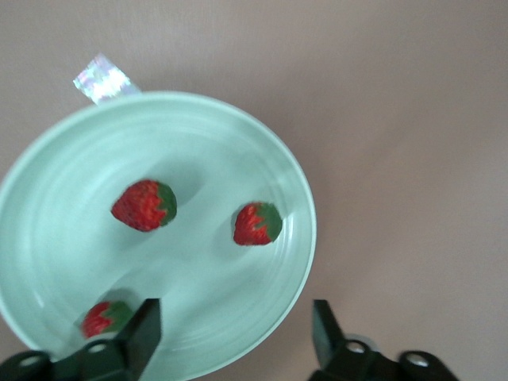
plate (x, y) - 71,143
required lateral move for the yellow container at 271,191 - Not found
